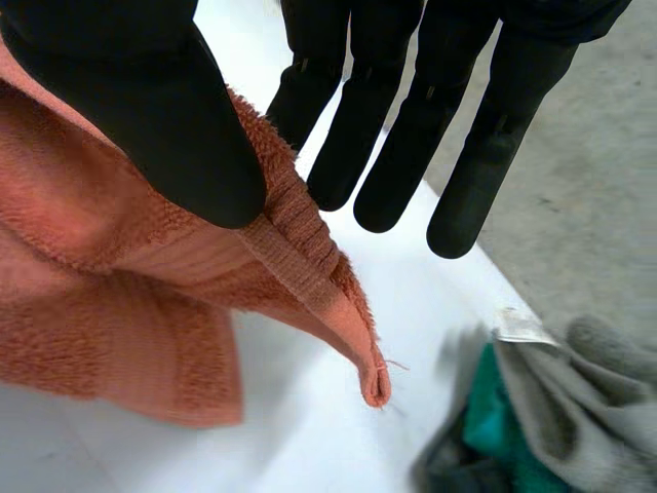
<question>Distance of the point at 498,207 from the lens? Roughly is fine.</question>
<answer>roughly 58cm</answer>
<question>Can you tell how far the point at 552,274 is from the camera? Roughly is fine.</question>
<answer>roughly 57cm</answer>
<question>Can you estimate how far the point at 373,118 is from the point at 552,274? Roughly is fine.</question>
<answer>roughly 54cm</answer>
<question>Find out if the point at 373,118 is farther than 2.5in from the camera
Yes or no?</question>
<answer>yes</answer>
